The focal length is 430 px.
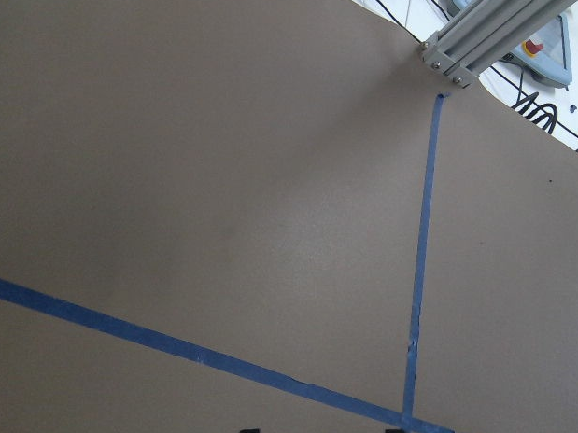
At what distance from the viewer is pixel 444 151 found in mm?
459

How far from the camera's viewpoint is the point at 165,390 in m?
0.260

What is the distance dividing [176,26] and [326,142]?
0.158m

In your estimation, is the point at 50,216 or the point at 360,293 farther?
the point at 360,293

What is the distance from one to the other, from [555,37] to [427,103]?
1.953ft

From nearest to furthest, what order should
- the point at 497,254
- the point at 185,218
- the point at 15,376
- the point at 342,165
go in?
1. the point at 15,376
2. the point at 185,218
3. the point at 342,165
4. the point at 497,254

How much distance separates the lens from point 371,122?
42.4 cm

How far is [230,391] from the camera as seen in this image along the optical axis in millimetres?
276

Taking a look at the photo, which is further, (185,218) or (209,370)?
(185,218)

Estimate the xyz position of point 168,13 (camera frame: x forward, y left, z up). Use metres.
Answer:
(0.360, 0.099, 0.168)

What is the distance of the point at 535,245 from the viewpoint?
1.556 ft

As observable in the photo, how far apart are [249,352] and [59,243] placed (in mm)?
138

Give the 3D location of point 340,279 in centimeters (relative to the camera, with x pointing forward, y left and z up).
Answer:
(34.4, -4.1, -5.0)

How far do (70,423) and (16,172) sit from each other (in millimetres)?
151

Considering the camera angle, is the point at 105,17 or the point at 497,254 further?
the point at 497,254

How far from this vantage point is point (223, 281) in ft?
0.987

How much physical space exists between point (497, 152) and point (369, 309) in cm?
27.9

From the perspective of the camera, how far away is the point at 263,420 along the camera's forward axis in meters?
0.279

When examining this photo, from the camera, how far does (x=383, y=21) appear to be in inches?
19.19

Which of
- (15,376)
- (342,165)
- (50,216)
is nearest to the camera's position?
(15,376)

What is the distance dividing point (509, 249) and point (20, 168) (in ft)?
1.449

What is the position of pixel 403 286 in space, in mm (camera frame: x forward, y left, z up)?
(370, -98, -60)

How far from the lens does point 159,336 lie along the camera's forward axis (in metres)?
0.270
